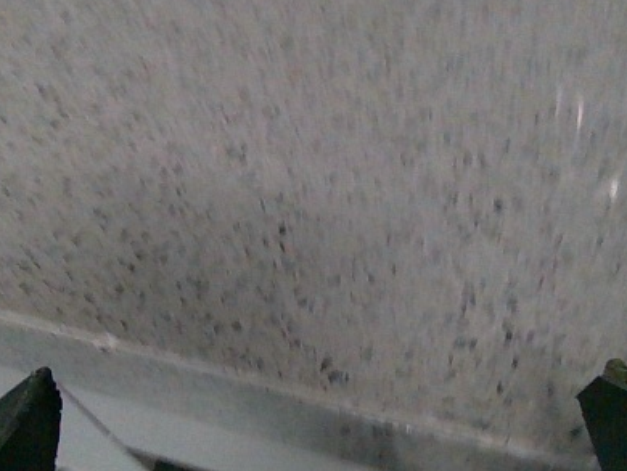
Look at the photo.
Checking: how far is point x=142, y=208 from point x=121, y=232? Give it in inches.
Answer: 0.3 inches
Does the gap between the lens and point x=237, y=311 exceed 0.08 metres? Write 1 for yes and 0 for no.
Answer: 1
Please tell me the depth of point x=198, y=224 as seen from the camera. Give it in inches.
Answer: 5.8 inches
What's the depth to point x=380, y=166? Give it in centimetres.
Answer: 15.7 centimetres
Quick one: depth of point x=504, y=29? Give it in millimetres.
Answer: 185 millimetres
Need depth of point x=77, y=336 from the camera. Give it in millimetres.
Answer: 134 millimetres
